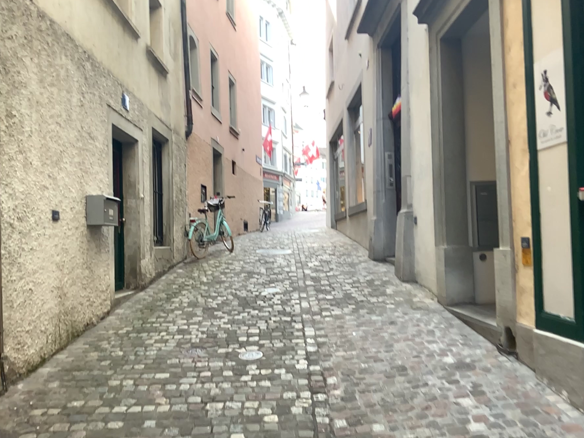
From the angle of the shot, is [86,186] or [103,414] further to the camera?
[86,186]

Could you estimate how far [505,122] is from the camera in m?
3.62

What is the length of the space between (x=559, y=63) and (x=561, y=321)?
4.86 ft

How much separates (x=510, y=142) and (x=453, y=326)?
5.74ft

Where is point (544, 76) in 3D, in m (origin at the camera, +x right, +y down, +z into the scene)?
(1.52, -0.86, 3.15)

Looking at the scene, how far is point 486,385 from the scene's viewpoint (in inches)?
126

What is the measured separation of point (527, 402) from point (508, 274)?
1005 millimetres

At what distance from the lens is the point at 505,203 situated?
12.0ft

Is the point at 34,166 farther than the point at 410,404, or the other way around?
the point at 34,166

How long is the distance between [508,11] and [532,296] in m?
1.95

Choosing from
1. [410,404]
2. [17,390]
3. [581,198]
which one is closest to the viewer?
[581,198]

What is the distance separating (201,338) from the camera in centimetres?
447

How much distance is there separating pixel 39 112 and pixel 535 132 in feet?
11.7

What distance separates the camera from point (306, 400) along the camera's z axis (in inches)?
126

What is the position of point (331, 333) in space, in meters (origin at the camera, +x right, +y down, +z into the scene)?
(0.34, 0.99, 4.51)

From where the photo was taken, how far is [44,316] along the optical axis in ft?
13.1

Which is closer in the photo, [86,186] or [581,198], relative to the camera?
[581,198]

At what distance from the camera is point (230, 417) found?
300cm

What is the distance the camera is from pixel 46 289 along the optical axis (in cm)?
405

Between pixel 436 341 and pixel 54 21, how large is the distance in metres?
4.08

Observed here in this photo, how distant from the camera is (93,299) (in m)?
4.99

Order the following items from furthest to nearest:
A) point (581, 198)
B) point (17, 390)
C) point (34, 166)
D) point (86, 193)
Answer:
point (86, 193) > point (34, 166) > point (17, 390) > point (581, 198)

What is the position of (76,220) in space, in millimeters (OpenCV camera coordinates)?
(-1920, 16, 4665)
